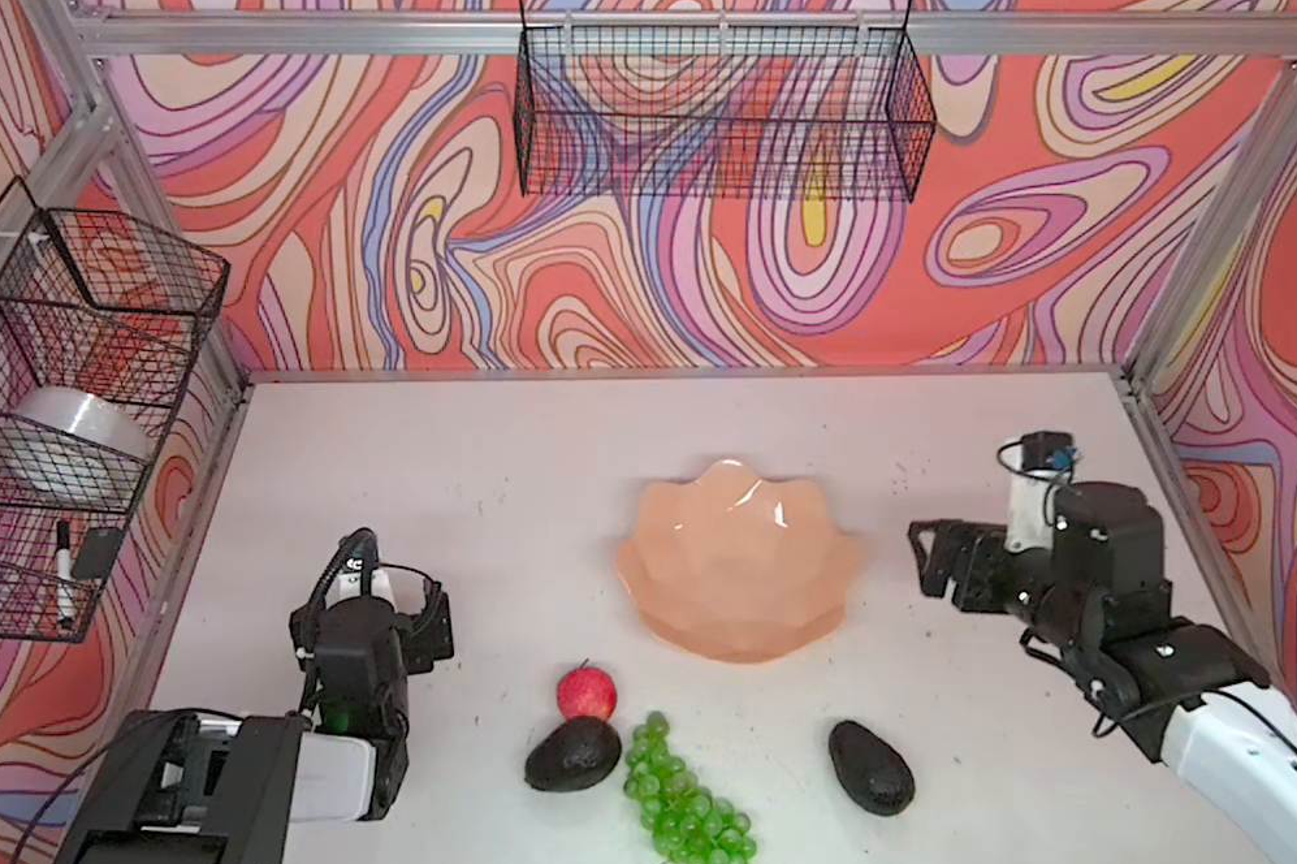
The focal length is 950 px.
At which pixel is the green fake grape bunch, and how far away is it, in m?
(708, 836), 0.822 m
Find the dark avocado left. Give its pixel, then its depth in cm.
(575, 754), 85.4 cm
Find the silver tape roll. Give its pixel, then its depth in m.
(120, 430), 0.753 m
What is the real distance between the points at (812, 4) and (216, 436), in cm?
87.6
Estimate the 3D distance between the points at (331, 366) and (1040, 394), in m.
0.940
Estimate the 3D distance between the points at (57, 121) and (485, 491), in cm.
55.9
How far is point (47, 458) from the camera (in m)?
0.720
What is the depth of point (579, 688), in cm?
89.9
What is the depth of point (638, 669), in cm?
95.3
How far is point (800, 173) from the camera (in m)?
1.072
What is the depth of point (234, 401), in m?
1.247
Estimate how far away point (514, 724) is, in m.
0.932
